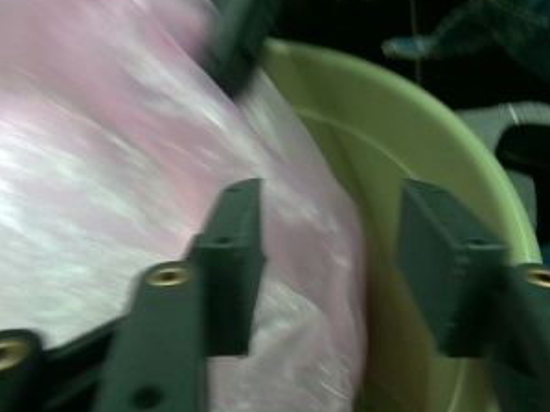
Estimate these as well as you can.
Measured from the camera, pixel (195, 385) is 50 mm away.
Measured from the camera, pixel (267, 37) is 144 mm away.
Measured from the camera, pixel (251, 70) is 147 mm away.
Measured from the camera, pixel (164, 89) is 143 mm away.
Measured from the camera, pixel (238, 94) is 146 mm away.
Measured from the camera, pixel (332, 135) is 196 mm away.
